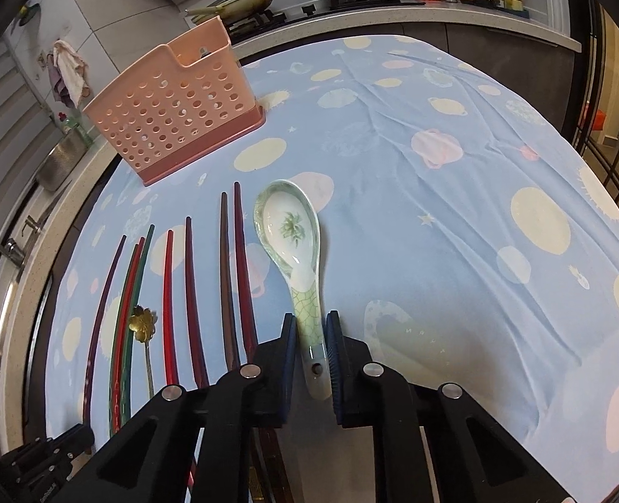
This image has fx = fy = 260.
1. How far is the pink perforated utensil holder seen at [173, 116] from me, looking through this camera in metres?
Roughly 0.223m
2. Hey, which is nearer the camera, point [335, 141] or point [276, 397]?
Point [276, 397]
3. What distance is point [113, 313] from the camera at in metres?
Roughly 0.179m
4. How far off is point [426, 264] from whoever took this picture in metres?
Roughly 0.124m
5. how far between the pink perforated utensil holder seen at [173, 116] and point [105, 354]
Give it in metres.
Roughly 0.246m
